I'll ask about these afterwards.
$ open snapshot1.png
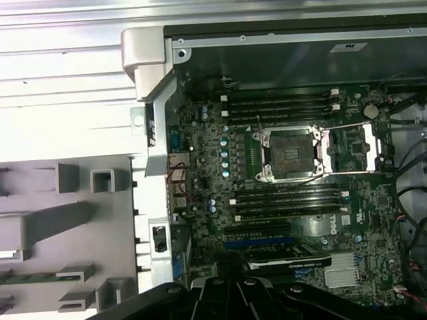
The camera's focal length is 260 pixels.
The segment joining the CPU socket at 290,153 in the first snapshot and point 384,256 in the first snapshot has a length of 0.19 m.
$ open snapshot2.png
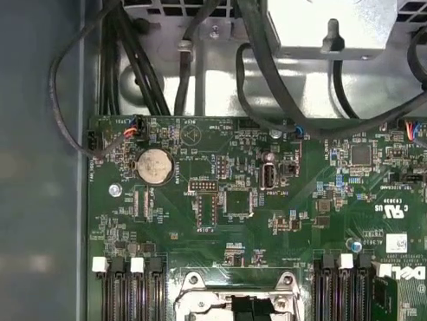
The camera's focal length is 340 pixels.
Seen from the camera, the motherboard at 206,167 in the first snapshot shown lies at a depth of 0.36 m.
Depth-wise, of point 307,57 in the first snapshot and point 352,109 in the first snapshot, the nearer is point 307,57 in the first snapshot.
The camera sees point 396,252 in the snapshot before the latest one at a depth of 0.36 m.
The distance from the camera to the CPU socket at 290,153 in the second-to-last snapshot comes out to 0.36 m.
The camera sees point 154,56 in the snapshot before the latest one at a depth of 0.21 m.
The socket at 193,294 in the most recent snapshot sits 0.20 m from the camera.
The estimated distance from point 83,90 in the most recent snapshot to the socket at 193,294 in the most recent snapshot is 0.13 m.
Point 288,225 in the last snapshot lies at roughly 0.20 m from the camera.
